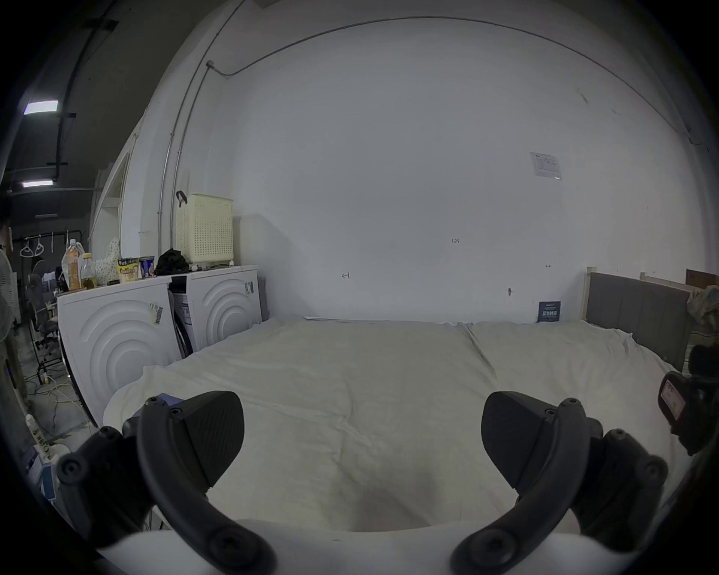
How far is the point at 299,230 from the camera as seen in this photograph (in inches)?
52.99

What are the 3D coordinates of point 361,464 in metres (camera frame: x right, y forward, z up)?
(0.003, 0.305, -0.323)

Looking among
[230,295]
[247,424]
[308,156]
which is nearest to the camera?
[247,424]

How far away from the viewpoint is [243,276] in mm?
1202

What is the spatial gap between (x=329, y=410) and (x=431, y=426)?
240mm

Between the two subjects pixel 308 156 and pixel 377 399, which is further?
pixel 308 156

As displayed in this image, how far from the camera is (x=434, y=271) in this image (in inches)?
45.28

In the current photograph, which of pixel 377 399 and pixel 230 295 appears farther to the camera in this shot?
pixel 230 295

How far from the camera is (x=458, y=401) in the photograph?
457mm

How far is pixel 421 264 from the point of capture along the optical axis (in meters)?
1.166

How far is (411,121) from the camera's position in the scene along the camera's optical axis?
1.039 meters

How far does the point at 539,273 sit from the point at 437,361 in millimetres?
912

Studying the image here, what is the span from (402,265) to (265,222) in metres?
1.012

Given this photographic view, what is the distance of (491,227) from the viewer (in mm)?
1024

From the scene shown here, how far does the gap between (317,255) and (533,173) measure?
1474 mm

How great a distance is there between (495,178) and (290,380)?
4.601 ft

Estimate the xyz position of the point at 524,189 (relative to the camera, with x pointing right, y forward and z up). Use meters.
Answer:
(0.965, 0.923, 0.580)

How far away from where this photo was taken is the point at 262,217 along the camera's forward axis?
55.64 inches

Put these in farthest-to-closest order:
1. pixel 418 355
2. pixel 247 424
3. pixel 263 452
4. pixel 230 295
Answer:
pixel 230 295 → pixel 418 355 → pixel 247 424 → pixel 263 452

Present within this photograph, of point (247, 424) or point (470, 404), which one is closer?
point (247, 424)

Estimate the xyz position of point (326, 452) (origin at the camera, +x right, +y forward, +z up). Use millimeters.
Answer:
(-65, 331, -319)

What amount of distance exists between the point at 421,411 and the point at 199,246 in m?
1.425

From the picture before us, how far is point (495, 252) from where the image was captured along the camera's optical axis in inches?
40.83
